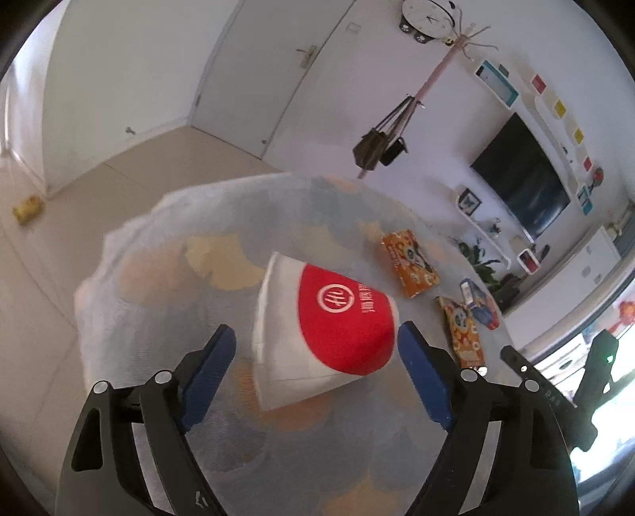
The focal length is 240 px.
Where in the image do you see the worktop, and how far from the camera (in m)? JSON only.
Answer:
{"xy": [158, 246], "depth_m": 0.143}

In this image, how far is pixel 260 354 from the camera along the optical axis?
109 mm

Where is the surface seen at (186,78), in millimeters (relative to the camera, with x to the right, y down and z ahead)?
(-991, -1398, 1248)

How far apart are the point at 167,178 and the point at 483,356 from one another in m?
1.621

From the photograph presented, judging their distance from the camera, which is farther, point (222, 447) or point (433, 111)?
point (433, 111)

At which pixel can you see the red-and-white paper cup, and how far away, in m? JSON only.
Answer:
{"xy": [323, 335], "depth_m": 0.117}

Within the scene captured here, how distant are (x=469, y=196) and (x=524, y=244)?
81.4 centimetres

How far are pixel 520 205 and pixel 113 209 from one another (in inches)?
110.53

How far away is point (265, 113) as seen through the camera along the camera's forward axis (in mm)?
1573

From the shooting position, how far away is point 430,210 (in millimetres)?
1794

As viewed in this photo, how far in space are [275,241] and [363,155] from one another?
1322 millimetres

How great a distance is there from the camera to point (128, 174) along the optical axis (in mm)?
1062

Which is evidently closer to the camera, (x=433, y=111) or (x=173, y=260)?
(x=173, y=260)

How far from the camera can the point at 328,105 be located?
146.2 cm

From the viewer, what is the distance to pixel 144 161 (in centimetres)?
118.6

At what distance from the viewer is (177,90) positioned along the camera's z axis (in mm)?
1264

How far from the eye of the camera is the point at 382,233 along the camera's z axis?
288mm

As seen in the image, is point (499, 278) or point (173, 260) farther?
point (499, 278)

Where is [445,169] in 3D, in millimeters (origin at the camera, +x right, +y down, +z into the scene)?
(953, -699, 1550)
